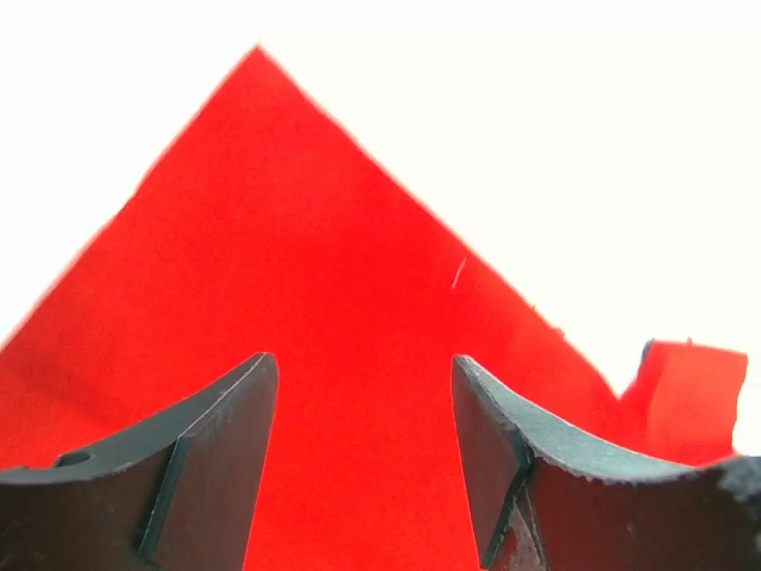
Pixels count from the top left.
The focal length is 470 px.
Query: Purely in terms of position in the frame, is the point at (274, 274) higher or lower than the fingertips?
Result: higher
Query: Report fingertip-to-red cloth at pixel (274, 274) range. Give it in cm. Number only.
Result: 13.7
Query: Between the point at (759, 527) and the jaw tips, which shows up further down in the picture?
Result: the point at (759, 527)
